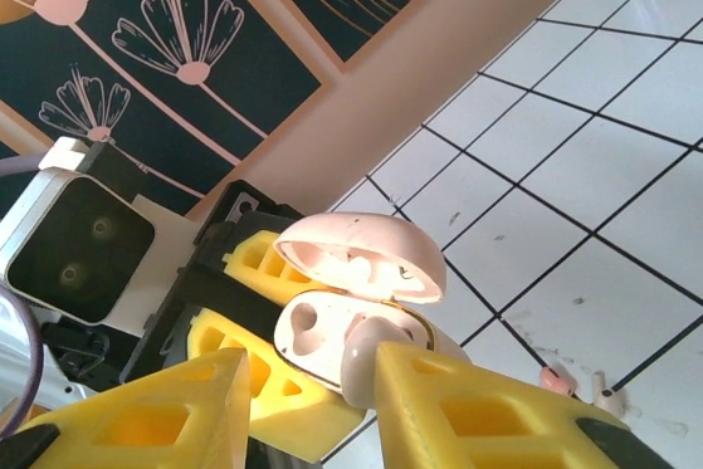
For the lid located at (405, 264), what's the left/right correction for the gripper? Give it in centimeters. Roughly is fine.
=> 2 cm right
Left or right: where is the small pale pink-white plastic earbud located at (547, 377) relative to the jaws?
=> Right
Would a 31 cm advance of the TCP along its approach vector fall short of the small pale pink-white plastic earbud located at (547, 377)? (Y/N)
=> N
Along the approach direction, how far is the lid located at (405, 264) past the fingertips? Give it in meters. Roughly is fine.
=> 0.02 m
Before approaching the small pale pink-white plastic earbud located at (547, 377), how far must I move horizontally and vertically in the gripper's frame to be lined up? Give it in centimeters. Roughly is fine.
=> 17 cm right and 19 cm down
